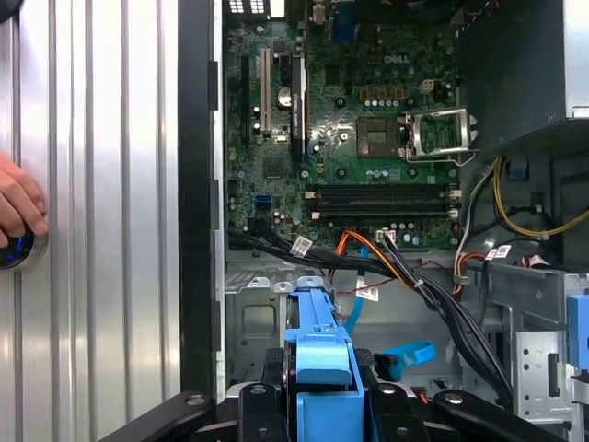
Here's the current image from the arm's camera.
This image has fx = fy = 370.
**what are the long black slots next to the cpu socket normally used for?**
holding memory sticks

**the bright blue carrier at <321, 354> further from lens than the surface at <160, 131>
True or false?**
False

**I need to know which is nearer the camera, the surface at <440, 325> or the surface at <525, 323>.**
The surface at <525, 323>

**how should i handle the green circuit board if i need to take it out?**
hold it by the edges and ground yourself first so static doesn't damage it.

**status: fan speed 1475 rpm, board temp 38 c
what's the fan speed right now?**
1475 rpm

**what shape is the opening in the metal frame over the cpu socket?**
roughly rectangular

